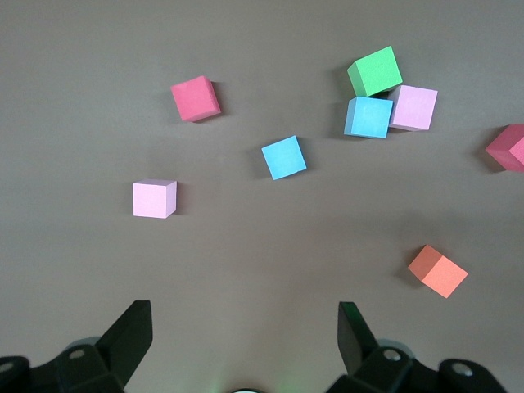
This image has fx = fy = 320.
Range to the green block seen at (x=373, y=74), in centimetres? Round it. 51 centimetres
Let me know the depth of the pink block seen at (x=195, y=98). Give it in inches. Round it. 21 inches
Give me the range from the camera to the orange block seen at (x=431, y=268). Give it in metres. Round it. 0.56 metres
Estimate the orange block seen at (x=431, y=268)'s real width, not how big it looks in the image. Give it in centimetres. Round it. 6 centimetres
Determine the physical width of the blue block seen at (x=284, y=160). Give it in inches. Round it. 2 inches
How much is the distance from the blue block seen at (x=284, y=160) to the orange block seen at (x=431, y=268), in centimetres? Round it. 32 centimetres
